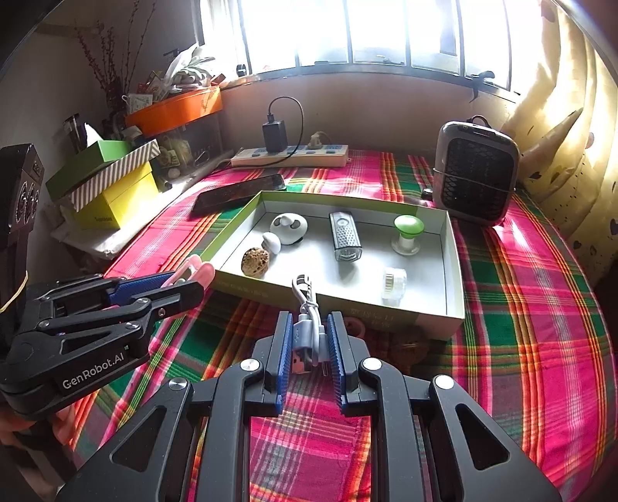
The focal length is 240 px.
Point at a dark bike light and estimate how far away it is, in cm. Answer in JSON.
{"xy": [345, 236], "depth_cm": 23.6}
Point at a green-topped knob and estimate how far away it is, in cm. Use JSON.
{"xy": [408, 229], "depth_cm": 22.4}
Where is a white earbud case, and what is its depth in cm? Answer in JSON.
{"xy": [289, 228], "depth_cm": 26.6}
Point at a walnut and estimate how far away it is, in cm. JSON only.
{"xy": [254, 262], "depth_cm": 22.0}
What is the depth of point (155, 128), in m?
0.436
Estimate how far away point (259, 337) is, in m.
0.189
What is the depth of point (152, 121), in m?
0.424
